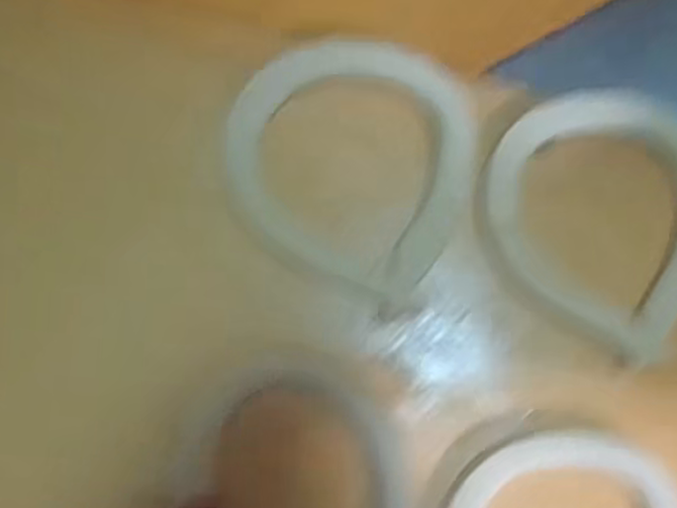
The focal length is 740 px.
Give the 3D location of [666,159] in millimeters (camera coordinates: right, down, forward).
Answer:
(209, -60, 462)

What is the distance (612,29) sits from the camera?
1.653ft

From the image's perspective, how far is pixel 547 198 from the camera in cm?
45.9

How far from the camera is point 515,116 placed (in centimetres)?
47.7

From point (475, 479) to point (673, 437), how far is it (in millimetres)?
127

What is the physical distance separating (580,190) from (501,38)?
131 millimetres

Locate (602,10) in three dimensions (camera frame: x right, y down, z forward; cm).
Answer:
(18.1, -16.7, 50.7)

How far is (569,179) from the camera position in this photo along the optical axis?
0.46 m

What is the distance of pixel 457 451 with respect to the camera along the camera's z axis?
0.44 metres

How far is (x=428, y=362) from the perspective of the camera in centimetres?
44.8

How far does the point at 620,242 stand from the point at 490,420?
13.9cm

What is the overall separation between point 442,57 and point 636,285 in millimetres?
206

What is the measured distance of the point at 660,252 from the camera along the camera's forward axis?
0.46 m

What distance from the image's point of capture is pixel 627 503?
43.4cm

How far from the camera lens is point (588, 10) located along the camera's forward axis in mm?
507

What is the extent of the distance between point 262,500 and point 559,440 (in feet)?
0.61

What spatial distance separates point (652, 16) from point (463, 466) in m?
0.33

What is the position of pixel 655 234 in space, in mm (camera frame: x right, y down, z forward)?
(201, -12, 458)
